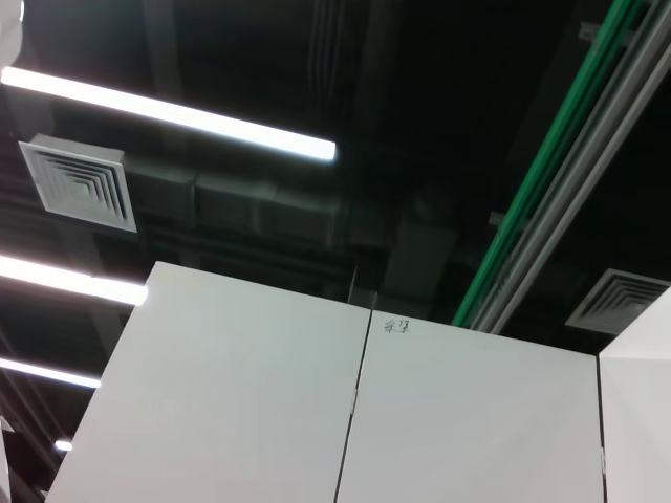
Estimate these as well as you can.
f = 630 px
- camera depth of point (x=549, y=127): 2457 mm
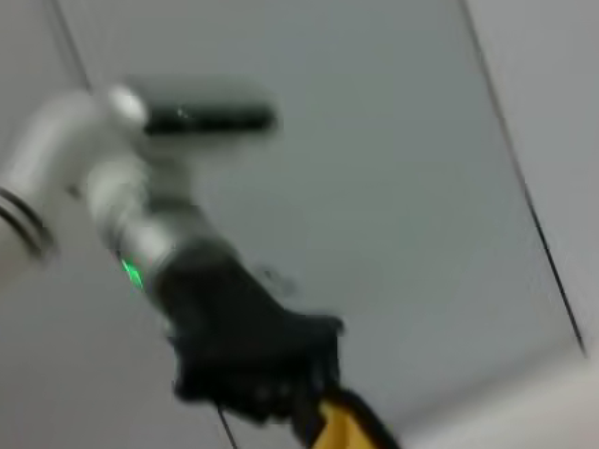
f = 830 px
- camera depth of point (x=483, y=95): 897 mm
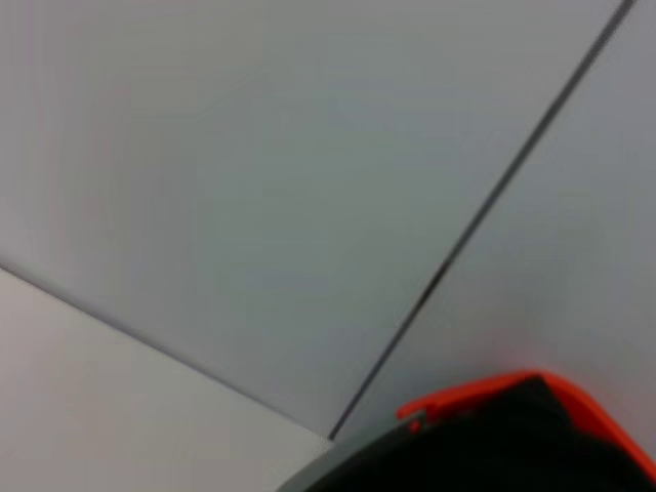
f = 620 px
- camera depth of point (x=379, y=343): 466 mm
